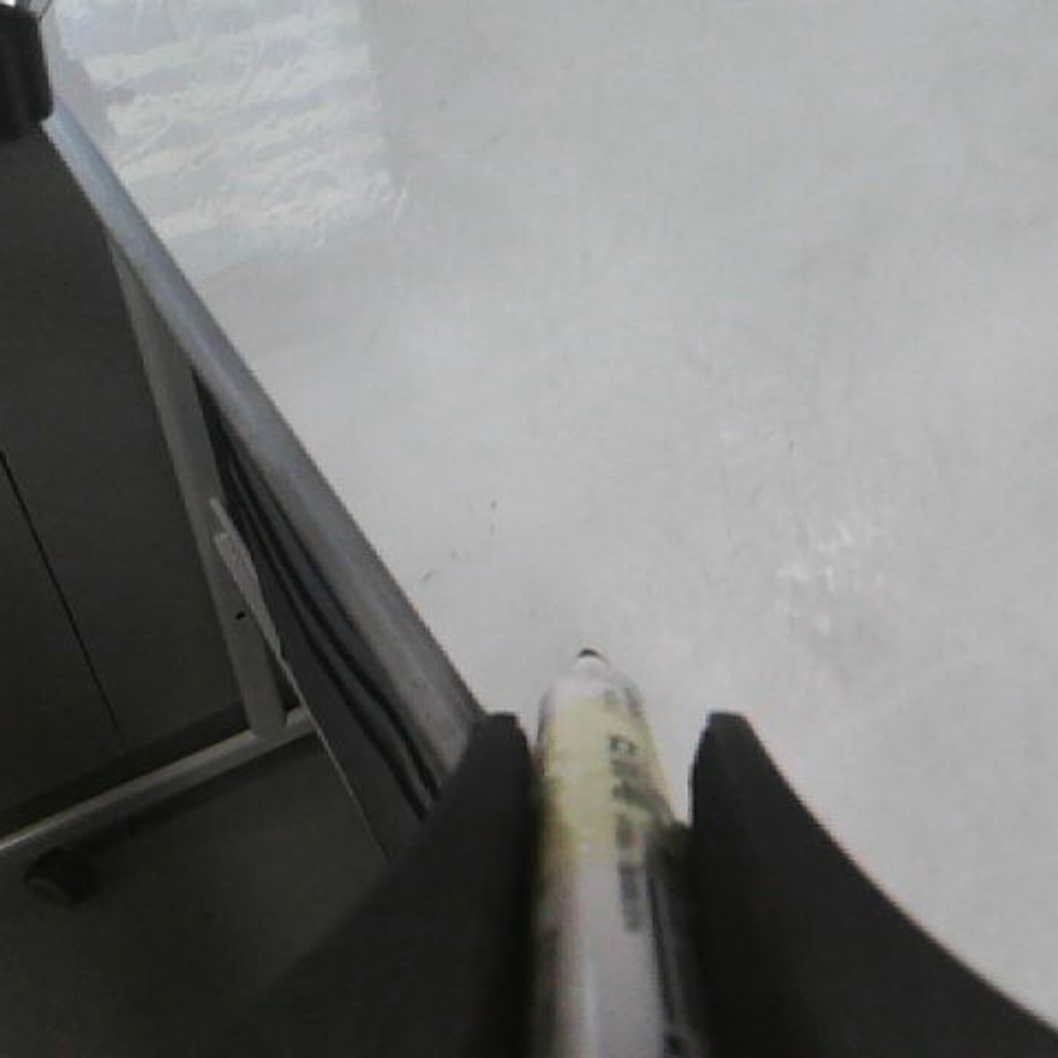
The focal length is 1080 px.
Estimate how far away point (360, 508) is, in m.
0.364
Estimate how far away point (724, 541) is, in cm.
27.8
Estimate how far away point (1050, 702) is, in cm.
22.3
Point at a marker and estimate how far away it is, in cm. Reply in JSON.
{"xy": [618, 992], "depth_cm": 7.8}
